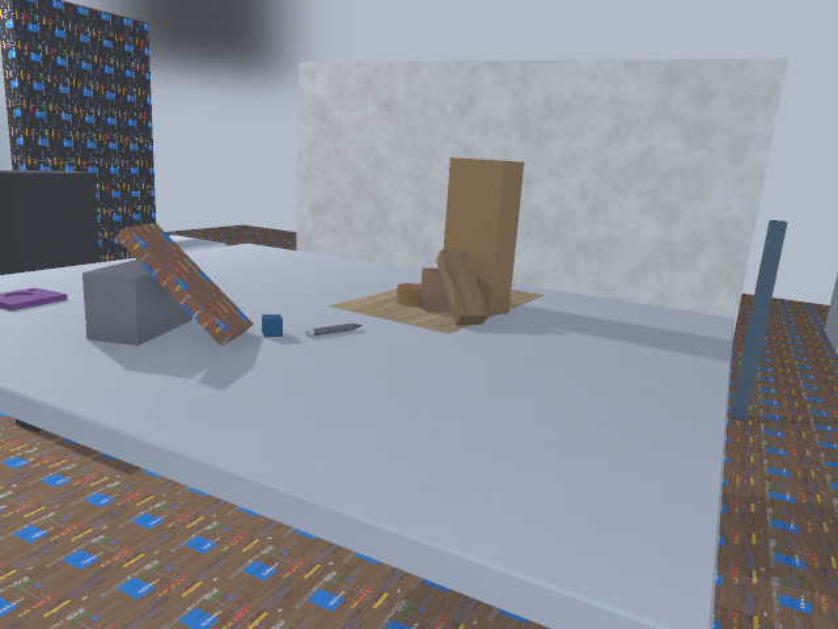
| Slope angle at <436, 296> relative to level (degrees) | 90 |
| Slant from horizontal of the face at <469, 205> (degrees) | 90 |
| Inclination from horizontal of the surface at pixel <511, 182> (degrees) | 90 |
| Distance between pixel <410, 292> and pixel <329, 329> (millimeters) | 222 |
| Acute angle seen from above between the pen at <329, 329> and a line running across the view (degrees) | 39 |
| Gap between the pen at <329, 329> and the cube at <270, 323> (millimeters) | 30 |
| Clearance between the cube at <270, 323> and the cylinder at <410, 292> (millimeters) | 255 |
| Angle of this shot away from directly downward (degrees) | 76 |
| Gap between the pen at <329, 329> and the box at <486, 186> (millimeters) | 230 |
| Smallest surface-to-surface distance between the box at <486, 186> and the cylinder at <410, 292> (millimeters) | 55 |
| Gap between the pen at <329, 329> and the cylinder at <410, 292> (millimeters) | 167 |
